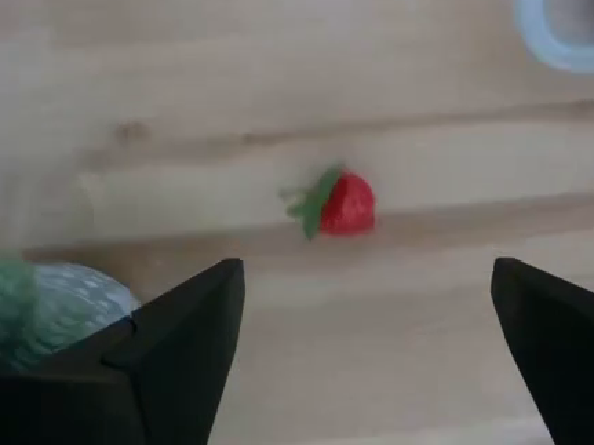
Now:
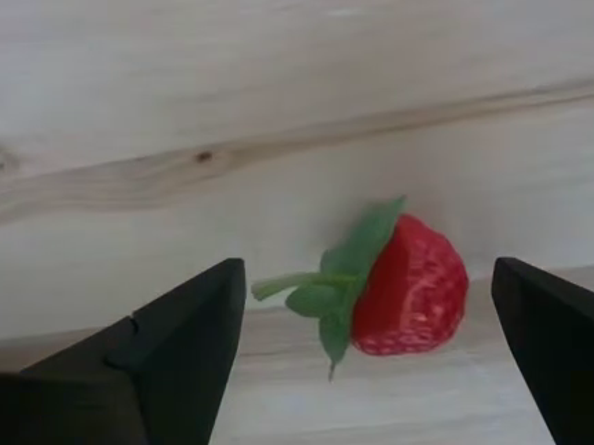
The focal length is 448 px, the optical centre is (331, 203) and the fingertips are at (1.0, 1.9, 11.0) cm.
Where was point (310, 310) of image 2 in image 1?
[298, 214]
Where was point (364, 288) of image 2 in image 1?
[328, 199]
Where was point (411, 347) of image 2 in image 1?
[349, 227]
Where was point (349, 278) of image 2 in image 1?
[318, 199]
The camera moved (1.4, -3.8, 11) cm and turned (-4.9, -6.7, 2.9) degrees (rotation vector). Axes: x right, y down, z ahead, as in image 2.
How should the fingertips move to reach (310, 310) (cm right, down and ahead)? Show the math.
In image 1: (298, 214)
Lens distortion: small
Corrected for the turn = (298, 214) rotated by (4.9, 6.7, -2.9) degrees = (350, 176)
Disparity in y = 176 - 310 = -134 px
Pixels from centre = 176 - 203 = -27 px
Depth = (focal length * move down - pixels from centre * move ahead) / disparity = (448 * (-3.8) - (-27) * 11) / (-134) = (-1702.4 - (-297)) / (-134) = -1405.4 / (-134) = 10.5 cm
Right of the camera = (x - centre x) * depth / focal length = (310 - 331) * 10.5 / 448 = -0.5 cm
Down from the camera = (y - centre y) * depth / focal length = (310 - 203) * 10.5 / 448 = 2.5 cm
Offset = (right, down, depth) - fingertips = (-0.5, 2.5, 10.5) - (1.0, 1.9, 11.0) = (-1.5, 0.6, -0.5) cm
Between the fingers? yes
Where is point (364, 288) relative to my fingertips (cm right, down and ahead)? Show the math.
In image 1: (328, 199)
Lens distortion: small
Corrected for the turn = (328, 199) rotated by (4.9, 6.7, -2.9) degrees = (380, 159)
Disparity in y = 159 - 288 = -129 px
Pixels from centre = 159 - 203 = -44 px
Depth = (focal length * move down - pixels from centre * move ahead) / disparity = (448 * (-3.8) - (-44) * 11) / (-129) = (-1702.4 - (-484)) / (-129) = -1218.4 / (-129) = 9.4 cm
Right of the camera = (x - centre x) * depth / focal length = (364 - 331) * 9.4 / 448 = 0.7 cm
Down from the camera = (y - centre y) * depth / focal length = (288 - 203) * 9.4 / 448 = 1.8 cm
Offset = (right, down, depth) - fingertips = (0.7, 1.8, 9.4) - (1.0, 1.9, 11.0) = (-0.3, -0.1, -1.6) cm
Between the fingers? yes
